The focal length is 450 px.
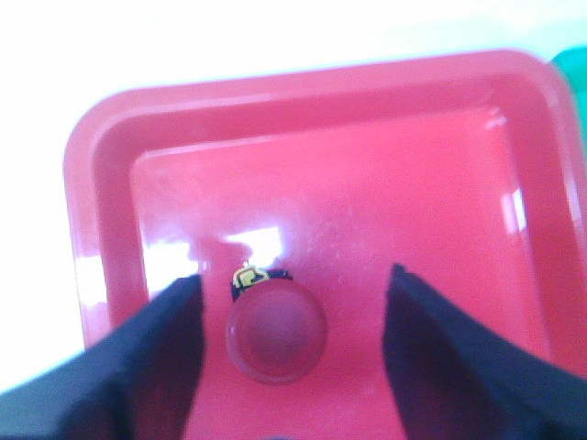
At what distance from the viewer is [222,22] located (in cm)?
25.4

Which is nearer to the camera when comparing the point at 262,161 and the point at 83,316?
the point at 83,316

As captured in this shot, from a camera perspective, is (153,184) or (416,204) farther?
(416,204)

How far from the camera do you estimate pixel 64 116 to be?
0.775 feet

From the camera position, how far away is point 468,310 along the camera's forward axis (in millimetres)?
253

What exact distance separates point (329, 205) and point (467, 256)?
84 mm

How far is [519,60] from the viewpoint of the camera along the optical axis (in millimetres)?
247

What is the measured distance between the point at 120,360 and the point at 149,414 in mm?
14

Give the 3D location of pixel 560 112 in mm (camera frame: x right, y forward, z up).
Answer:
(142, 241, 47)

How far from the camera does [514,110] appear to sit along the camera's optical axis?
10.23 inches

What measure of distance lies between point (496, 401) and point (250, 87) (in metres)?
0.190

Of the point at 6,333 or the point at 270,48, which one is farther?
the point at 270,48

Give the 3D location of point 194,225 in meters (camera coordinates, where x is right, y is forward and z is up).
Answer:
(-0.053, 0.239, -0.014)

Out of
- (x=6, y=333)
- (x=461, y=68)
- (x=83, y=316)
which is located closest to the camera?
(x=83, y=316)

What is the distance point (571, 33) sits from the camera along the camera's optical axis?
11.20 inches

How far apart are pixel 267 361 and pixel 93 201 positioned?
107 mm

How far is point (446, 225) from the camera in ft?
0.854

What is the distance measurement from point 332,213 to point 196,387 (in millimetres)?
160

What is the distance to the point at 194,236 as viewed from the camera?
239 mm

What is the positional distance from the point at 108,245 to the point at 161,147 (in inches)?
2.35

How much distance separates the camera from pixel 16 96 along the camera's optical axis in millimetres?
233

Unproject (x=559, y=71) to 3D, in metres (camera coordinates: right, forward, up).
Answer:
(0.143, 0.245, 0.069)

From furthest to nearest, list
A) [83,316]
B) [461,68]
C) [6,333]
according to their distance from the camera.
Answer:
[461,68] → [6,333] → [83,316]
